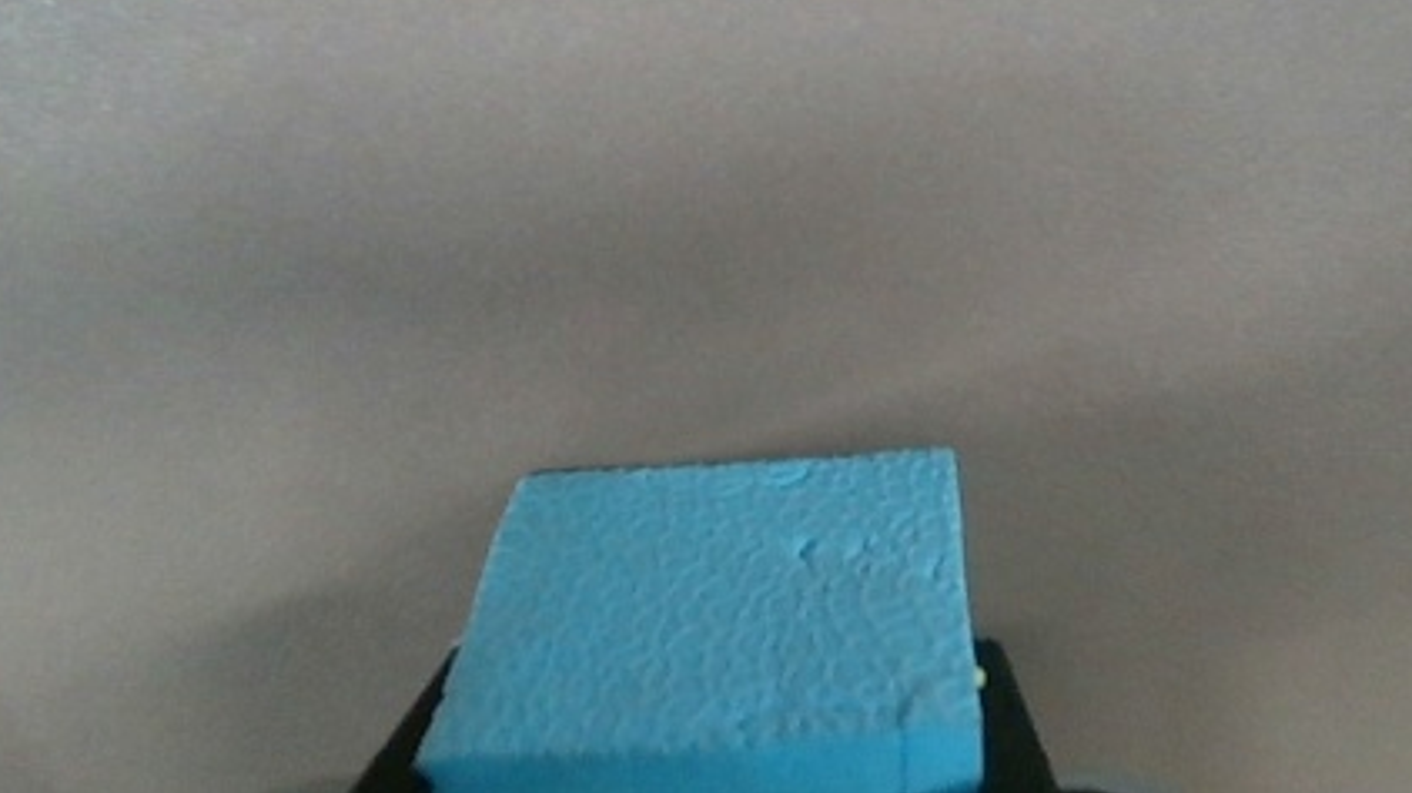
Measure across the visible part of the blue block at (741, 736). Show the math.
Physical size ~ 5.3 cm
Edge pixels: (429, 736), (978, 736)
Apparent size = 978 - 429 = 549 px
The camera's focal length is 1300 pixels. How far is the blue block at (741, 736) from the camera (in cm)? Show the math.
Distance from the camera = focal length * physical size / apparent size = 1300 * 5.3 / 549 = 12.6 cm
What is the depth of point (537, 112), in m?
0.161
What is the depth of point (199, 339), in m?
0.171
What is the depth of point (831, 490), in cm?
16.0
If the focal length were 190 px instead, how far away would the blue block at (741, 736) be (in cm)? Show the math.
Distance from the camera = focal length * physical size / apparent size = 190 * 5.3 / 549 = 1.8 cm
